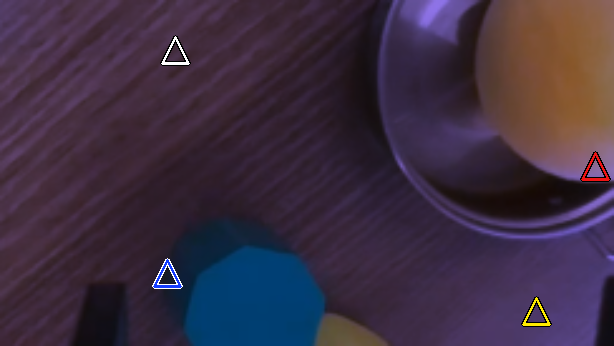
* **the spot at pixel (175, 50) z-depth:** 272 millimetres
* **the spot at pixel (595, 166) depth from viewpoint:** 243 millimetres
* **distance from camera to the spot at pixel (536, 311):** 320 millimetres
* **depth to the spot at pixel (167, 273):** 277 millimetres
